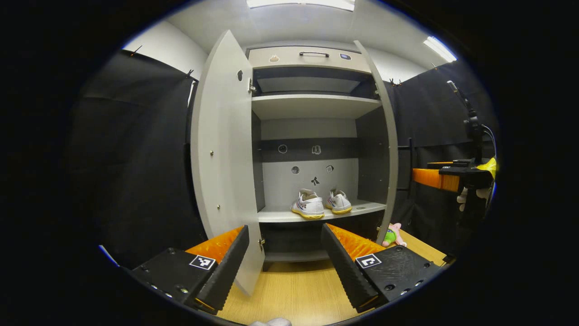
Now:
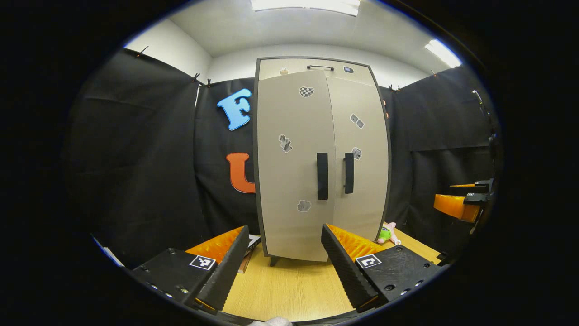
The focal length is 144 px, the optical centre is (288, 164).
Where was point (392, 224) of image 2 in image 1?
[397, 225]
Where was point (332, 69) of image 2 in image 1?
[327, 55]
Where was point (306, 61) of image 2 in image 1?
[299, 49]
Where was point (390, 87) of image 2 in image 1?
[391, 81]
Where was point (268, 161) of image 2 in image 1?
moved
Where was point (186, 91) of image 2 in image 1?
[179, 87]
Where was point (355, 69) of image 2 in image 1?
[353, 56]
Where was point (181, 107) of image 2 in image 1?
[174, 103]
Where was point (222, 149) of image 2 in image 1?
hidden
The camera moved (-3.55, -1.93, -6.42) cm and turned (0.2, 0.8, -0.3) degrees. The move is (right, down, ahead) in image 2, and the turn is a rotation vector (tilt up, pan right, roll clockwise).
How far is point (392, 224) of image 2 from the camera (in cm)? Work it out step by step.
Match in image 1: (397, 225)
Lens distortion: too large to triangulate
Estimated depth ~ 63.5 cm
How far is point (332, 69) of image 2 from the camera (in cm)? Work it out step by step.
Match in image 1: (327, 55)
Lens distortion: too large to triangulate
Estimated depth ~ 43.4 cm
